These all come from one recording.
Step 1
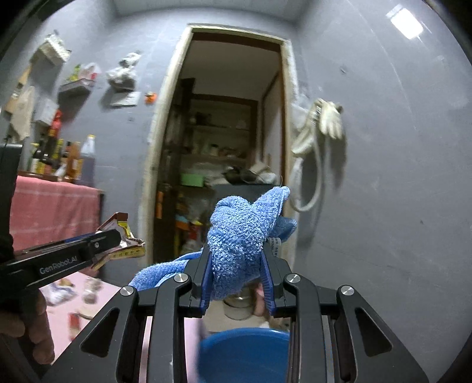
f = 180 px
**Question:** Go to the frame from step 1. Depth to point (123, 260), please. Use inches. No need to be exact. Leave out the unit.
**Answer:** 29

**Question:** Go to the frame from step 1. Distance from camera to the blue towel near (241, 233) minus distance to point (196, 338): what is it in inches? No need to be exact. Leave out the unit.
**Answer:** -5

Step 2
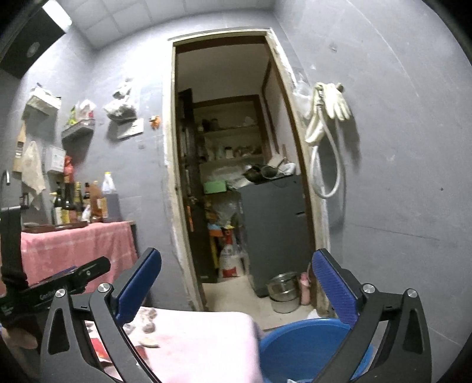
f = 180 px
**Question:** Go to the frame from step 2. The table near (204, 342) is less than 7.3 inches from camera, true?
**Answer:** no

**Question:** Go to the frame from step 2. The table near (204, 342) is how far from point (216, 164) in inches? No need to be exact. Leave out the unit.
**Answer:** 78

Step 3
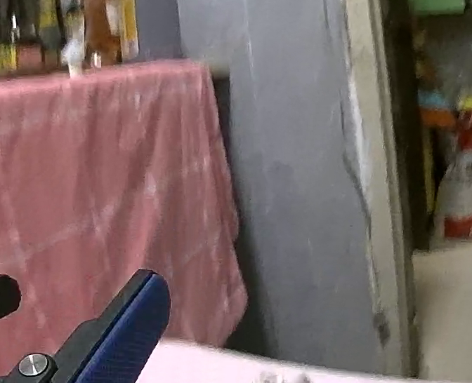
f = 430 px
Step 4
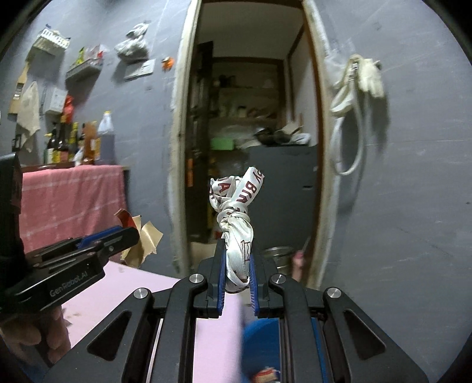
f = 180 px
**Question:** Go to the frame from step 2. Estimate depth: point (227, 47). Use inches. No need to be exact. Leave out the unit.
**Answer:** 48

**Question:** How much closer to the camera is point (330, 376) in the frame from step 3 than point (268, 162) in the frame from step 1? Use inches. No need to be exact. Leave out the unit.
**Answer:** 59

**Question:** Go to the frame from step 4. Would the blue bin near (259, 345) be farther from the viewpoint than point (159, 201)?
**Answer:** no

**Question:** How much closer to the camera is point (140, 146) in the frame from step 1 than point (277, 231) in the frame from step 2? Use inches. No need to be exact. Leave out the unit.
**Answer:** 18

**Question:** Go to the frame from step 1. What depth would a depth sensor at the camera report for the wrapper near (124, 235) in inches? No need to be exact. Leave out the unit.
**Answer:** 7

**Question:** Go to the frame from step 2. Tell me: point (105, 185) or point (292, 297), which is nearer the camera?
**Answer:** point (105, 185)

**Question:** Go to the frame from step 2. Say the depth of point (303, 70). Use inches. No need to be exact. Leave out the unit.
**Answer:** 34

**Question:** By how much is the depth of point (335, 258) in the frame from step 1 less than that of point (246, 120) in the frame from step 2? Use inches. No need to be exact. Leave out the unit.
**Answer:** 59

